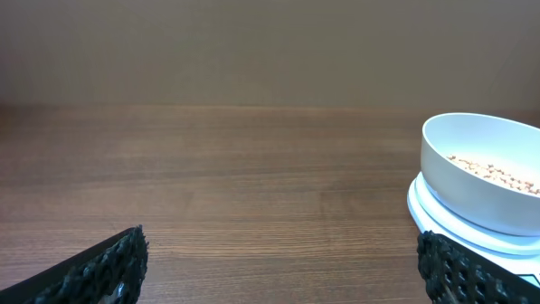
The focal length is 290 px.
sideways and up-down TCP shift to the scale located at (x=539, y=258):
Right by 0.24 metres and down by 0.15 metres.
finger-to-white bowl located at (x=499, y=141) gap:
0.38 metres.
the scale axial distance ahead of gripper:
0.13 metres.
